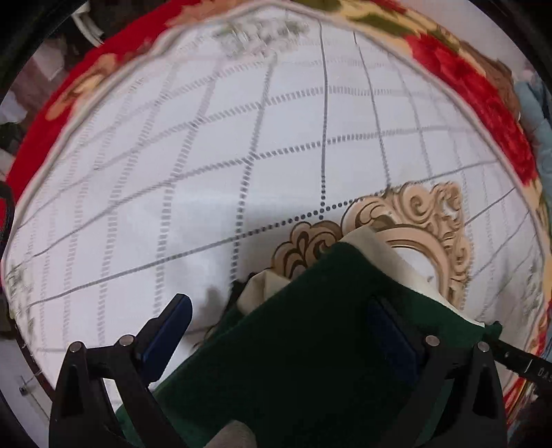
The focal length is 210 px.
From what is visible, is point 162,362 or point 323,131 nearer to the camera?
point 162,362

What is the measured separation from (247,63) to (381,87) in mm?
136

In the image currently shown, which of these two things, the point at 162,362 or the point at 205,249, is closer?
the point at 162,362

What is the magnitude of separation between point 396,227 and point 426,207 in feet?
0.122

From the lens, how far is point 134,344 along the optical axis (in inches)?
2.45

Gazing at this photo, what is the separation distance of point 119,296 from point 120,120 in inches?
6.46

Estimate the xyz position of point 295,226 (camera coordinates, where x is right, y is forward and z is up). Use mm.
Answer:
(10, 134, 7)

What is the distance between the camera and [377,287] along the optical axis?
11.3cm

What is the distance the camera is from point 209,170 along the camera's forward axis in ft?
0.442

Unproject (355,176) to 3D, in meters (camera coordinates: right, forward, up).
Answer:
(0.054, 0.141, 0.043)

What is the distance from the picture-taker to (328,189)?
0.453ft

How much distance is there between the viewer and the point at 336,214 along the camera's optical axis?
0.450 feet

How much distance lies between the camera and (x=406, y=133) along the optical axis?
14.9 centimetres

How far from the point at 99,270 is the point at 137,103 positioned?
0.529 feet

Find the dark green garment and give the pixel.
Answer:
(310, 351)

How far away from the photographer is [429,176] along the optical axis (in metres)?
0.144

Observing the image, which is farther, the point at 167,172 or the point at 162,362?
the point at 167,172

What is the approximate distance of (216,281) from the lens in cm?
12.5
